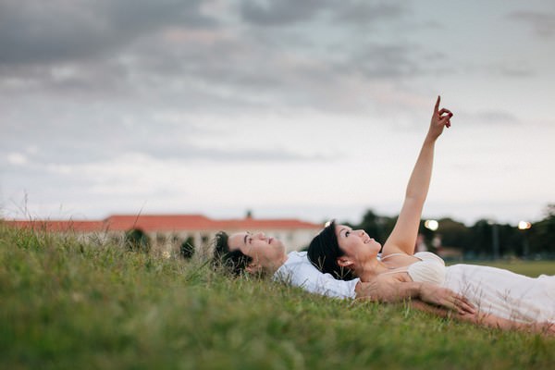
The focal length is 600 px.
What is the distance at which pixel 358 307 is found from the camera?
541 centimetres

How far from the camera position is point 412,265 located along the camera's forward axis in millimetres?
6414

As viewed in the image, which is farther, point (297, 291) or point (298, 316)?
point (297, 291)

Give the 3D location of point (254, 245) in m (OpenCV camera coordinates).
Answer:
(-0.27, 0.71, 7.09)

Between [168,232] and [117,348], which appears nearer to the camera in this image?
[117,348]

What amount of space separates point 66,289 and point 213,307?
0.97 meters

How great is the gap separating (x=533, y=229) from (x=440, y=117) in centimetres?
1130

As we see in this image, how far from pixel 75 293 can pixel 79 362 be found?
85 cm

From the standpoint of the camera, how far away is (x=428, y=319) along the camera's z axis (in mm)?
5445

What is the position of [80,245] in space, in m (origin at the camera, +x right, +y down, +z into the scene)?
(-1.90, 0.58, 5.83)

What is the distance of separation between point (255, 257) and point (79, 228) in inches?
83.2

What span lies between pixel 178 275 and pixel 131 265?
43 cm

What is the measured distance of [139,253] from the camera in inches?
255

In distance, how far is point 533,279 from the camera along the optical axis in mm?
6324

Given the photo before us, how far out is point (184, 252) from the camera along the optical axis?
6.70 metres

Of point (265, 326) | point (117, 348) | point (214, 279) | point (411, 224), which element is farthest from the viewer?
point (411, 224)

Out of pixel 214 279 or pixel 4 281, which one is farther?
pixel 214 279

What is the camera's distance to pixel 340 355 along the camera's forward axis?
3.44 m

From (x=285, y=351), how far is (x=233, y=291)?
66.0 inches

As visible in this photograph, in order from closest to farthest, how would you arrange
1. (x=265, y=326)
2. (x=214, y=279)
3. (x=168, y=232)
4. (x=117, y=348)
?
(x=117, y=348) < (x=265, y=326) < (x=214, y=279) < (x=168, y=232)

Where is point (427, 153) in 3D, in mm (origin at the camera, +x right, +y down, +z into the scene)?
(1822, -387, 7324)

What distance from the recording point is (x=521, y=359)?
422cm

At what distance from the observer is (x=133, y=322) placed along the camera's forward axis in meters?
3.10
